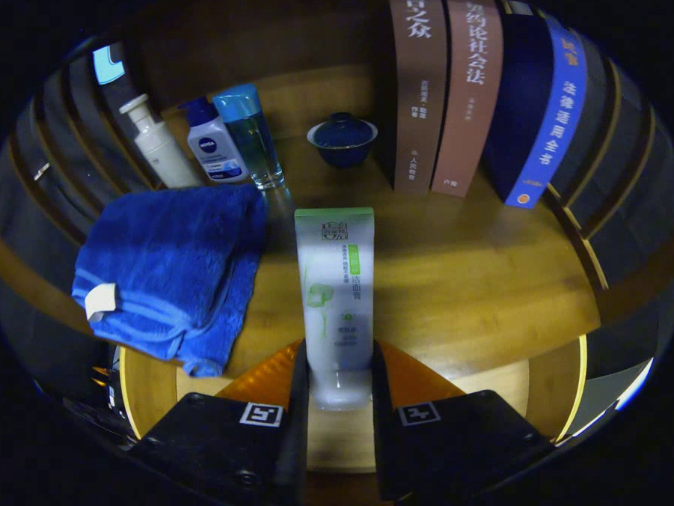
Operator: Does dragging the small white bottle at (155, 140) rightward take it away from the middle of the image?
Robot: No
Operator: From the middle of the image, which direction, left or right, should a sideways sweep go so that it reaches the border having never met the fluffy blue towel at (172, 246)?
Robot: Right
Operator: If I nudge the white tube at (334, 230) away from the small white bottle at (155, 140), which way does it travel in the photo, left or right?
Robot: Right
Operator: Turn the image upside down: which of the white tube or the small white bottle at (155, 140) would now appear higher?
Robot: The white tube
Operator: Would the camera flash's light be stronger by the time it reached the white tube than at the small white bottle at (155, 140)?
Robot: Yes
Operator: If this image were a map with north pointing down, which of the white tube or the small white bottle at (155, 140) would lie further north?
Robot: The white tube
